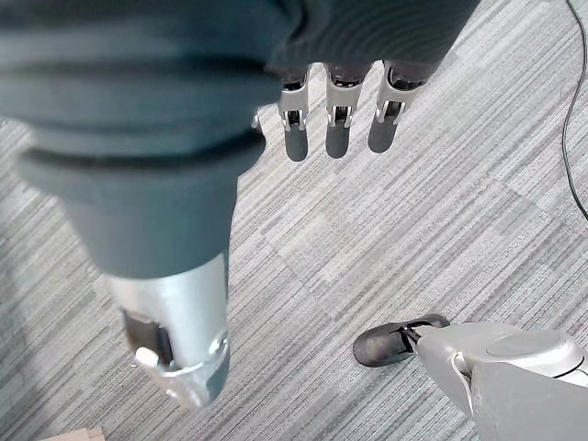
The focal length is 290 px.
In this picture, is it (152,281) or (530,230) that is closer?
(152,281)

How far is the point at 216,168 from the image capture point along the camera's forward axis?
6.3 centimetres

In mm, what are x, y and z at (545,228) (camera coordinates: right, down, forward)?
(505, -12, 551)

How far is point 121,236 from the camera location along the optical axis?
0.063m

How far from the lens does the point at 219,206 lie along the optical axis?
69 millimetres

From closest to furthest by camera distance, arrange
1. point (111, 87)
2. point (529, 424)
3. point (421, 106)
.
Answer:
point (111, 87) → point (529, 424) → point (421, 106)

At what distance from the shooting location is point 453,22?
0.072 metres

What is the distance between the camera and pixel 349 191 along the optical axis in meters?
0.659

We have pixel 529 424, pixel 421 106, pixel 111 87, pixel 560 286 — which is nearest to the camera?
pixel 111 87

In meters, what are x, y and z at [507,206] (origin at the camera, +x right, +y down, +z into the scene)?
(0.451, -0.056, 0.577)

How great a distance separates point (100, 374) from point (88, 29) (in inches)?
31.76

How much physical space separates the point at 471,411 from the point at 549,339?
91 millimetres

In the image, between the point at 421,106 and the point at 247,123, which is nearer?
the point at 247,123

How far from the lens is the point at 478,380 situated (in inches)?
9.68

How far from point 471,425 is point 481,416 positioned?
1.183 ft

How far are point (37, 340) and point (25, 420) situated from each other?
0.182 metres

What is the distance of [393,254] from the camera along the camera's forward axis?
0.596 meters

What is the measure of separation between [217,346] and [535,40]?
3.155 feet

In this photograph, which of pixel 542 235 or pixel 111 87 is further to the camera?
pixel 542 235

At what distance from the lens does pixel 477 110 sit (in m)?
0.646

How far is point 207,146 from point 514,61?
0.895 m

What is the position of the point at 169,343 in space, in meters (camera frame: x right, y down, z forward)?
(-0.029, 0.029, 0.077)

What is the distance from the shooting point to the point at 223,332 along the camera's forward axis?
0.087 metres
